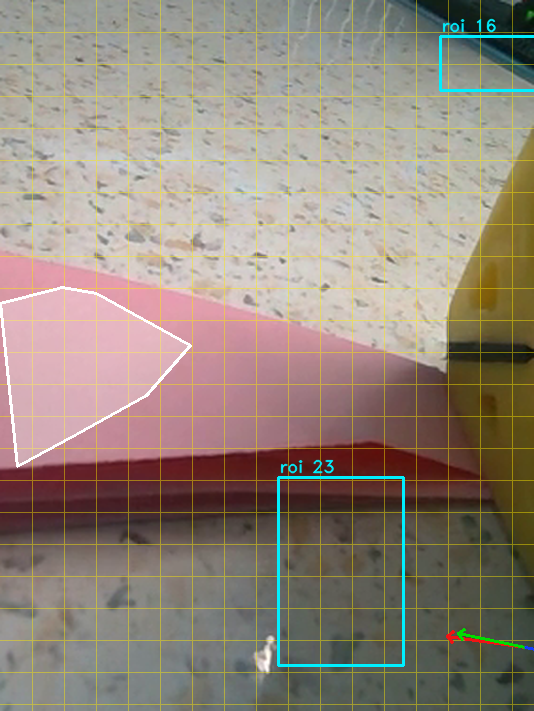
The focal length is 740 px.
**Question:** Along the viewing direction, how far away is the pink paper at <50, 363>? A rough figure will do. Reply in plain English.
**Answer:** 71 mm, roughly.

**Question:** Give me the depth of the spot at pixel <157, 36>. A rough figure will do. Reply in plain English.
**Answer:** Estimated at 194 mm.

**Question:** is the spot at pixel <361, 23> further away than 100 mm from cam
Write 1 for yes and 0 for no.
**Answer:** 1

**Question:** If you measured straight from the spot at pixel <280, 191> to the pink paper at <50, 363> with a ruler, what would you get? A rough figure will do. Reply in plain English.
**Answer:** Looks like 72 mm.

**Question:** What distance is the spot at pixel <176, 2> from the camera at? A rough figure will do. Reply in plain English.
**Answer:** It's about 234 mm away.

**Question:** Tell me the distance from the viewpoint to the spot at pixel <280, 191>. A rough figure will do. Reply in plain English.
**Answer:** Roughly 132 mm.

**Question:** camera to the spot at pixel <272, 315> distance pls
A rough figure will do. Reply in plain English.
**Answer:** It's about 97 mm away.

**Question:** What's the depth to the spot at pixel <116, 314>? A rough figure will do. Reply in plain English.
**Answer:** Around 80 mm.

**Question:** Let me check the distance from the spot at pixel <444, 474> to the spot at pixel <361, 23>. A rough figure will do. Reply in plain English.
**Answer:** My estimate is 269 mm.

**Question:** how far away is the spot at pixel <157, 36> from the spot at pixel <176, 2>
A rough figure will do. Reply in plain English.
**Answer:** Roughly 49 mm.

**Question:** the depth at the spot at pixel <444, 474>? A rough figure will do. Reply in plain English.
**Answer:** I'd estimate 78 mm.

